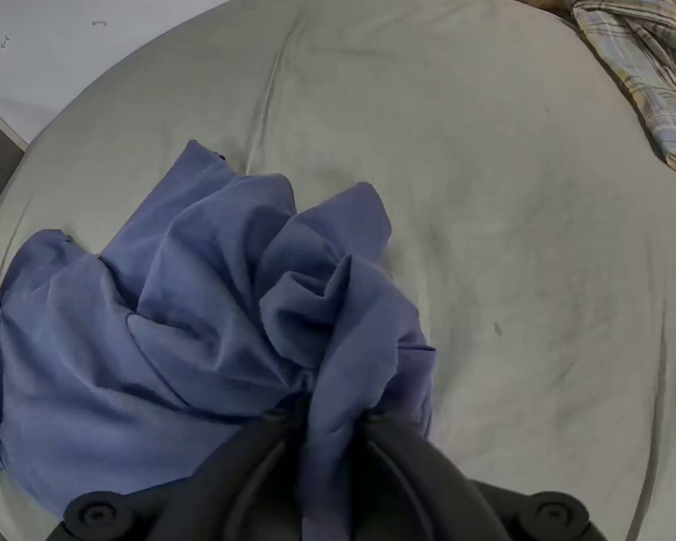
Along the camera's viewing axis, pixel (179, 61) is 14.6 in out.
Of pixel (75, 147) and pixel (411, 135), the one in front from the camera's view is pixel (411, 135).
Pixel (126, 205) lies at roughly 8.4 in from the camera.
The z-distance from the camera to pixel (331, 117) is 7.9 in.
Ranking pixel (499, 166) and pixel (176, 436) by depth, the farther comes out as pixel (499, 166).
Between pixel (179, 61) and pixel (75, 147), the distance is 9.1 in.
